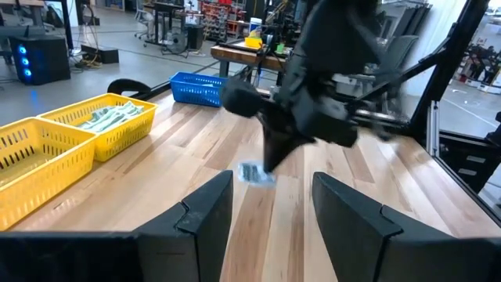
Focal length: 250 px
(1) how far is the yellow bin @ column 45, row 148 in front of gripper along the direction its pointing
Round it.
Solution: 25 cm
(2) Which side of the fingers is the yellow bin @ column 45, row 148 on, and how far over? Round it.
Solution: 32 cm left
